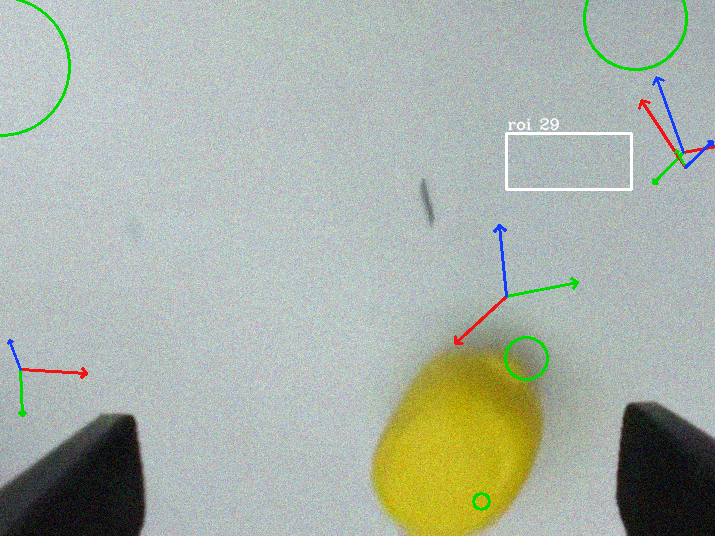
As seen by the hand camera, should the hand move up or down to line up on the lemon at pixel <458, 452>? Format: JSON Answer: {"estimate": "down"}
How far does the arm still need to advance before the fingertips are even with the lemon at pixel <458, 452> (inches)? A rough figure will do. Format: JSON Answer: {"estimate_in": 5}
